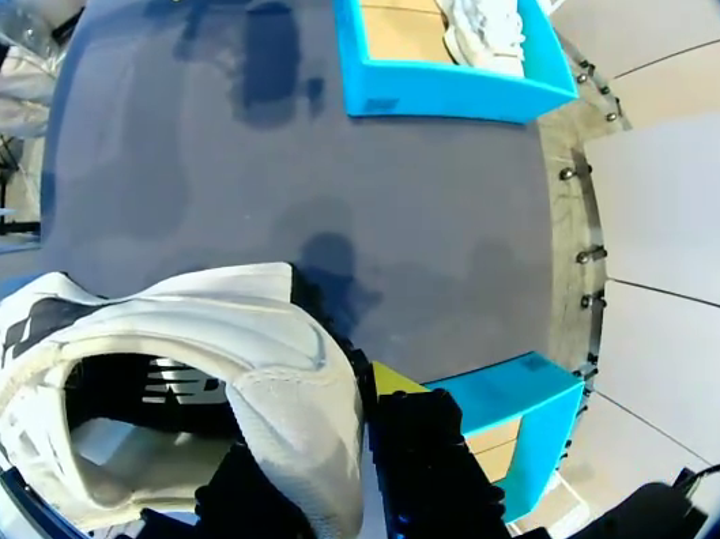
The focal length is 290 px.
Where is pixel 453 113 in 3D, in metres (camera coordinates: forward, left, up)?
(0.353, -0.137, 0.222)

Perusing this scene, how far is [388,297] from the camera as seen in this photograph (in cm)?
39.6

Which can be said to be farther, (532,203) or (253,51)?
(532,203)

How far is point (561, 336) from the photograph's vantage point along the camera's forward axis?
139.6 centimetres

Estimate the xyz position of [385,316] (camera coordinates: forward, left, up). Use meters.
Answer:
(0.399, -0.036, -0.066)

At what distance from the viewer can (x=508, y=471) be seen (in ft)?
1.612

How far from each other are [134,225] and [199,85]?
0.775ft

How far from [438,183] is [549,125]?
4.658 ft

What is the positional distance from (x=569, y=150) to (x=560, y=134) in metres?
0.113

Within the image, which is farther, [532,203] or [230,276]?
[532,203]

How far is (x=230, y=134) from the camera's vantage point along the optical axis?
336 mm

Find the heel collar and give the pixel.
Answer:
(293, 400)

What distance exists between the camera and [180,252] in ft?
1.147

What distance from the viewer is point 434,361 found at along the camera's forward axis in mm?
420

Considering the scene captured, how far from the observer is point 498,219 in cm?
40.2

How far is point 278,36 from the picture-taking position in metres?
0.319

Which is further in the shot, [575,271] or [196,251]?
[575,271]

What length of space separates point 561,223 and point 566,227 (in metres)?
0.055
